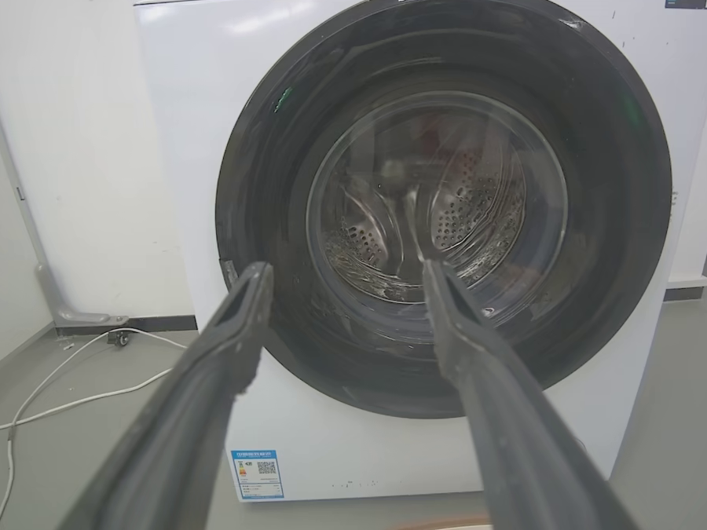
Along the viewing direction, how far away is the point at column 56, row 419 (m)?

Its depth is about 0.875 metres.

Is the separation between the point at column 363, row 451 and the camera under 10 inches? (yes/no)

no

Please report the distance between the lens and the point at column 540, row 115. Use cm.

Roughly 38.5 centimetres from the viewpoint.

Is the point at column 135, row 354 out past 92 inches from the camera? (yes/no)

no

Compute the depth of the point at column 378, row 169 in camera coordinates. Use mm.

Close to 468 millimetres.

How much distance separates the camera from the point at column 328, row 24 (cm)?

That's 34.5 centimetres.

